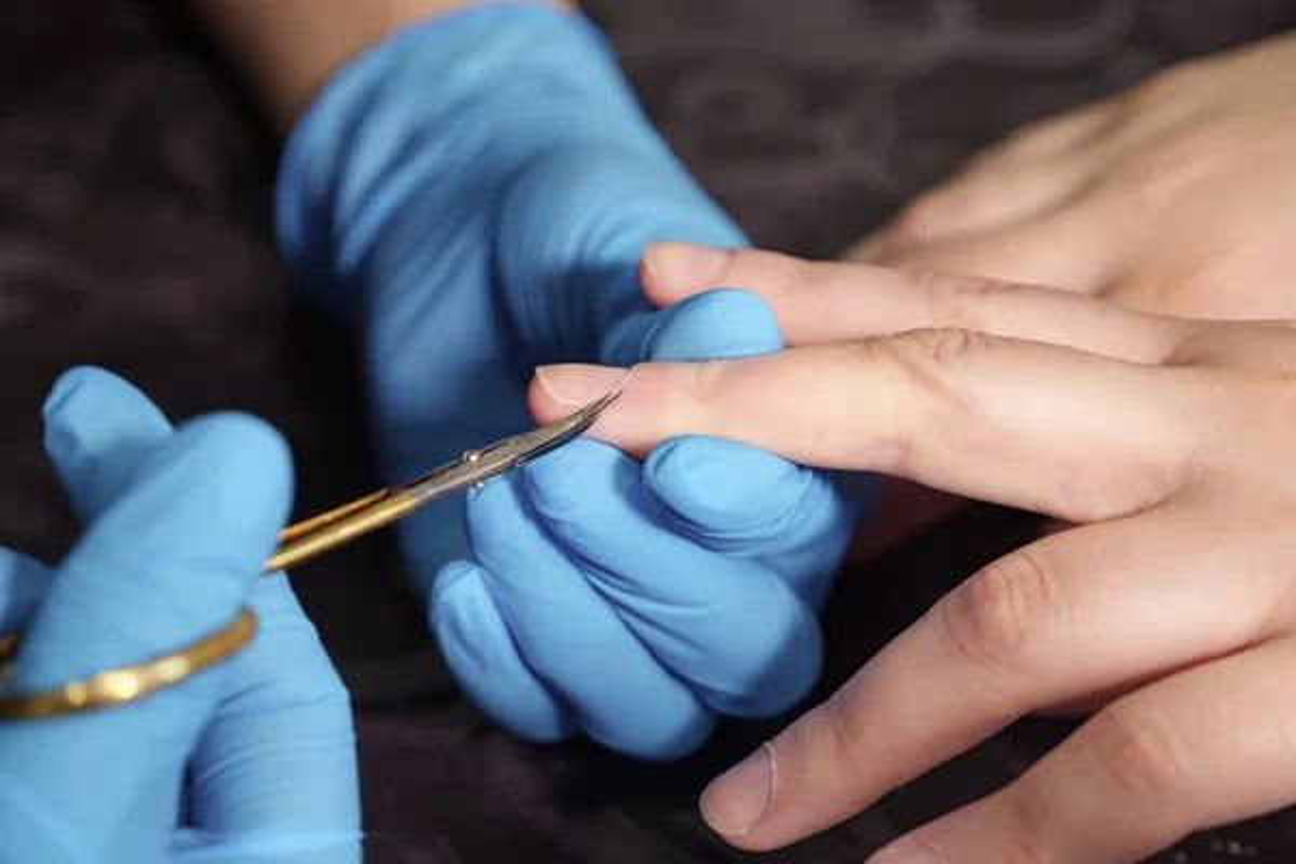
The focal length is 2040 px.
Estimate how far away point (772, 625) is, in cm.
29.1
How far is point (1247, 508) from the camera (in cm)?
27.6
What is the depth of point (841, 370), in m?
0.283
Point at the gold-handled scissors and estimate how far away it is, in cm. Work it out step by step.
Position in the image: (426, 489)
Opposite edges: (266, 562), (616, 398)
Size in pixels = sqrt((616 - 266)^2 + (562 - 398)^2) = 387 px
Physical size: about 4.8 cm
Distance = focal length * physical size / size in pixels = 2040 * 4.8 / 387 = 25.3 cm
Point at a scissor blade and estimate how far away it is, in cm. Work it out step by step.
Position in the image: (506, 454)
Opposite edges: (409, 495), (621, 394)
Size in pixels = sqrt((621 - 409)^2 + (495 - 394)^2) = 235 px
Physical size: about 3.0 cm
Distance = focal length * physical size / size in pixels = 2040 * 3.0 / 235 = 26.0 cm
